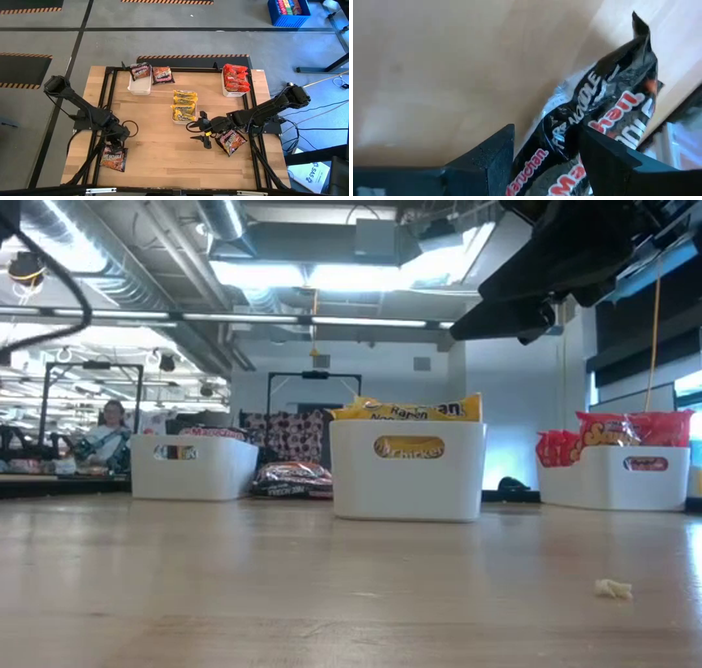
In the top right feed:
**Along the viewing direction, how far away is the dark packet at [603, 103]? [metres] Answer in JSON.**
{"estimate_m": 0.095}

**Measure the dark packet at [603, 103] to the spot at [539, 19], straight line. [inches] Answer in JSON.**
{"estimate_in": 2.2}

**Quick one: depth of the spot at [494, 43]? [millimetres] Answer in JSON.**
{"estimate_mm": 89}

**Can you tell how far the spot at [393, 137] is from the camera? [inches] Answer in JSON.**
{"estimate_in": 3.8}

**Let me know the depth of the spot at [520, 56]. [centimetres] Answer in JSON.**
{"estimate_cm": 9.8}

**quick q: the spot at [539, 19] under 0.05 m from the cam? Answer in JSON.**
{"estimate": false}

